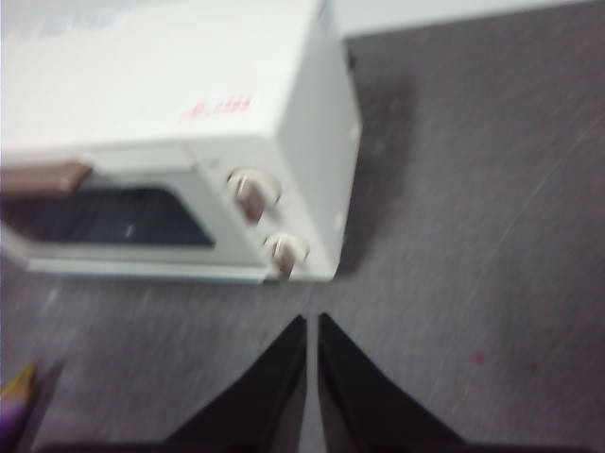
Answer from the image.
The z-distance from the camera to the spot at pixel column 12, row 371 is 44 cm.
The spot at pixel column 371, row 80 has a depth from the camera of 59 cm.
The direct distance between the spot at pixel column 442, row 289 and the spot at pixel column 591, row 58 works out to 36 cm.
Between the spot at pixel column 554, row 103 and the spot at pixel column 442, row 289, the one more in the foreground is the spot at pixel column 442, row 289.
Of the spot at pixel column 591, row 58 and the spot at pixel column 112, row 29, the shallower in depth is the spot at pixel column 112, row 29.
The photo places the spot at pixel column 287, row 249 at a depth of 34 cm.
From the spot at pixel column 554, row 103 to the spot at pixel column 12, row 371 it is 65 cm.
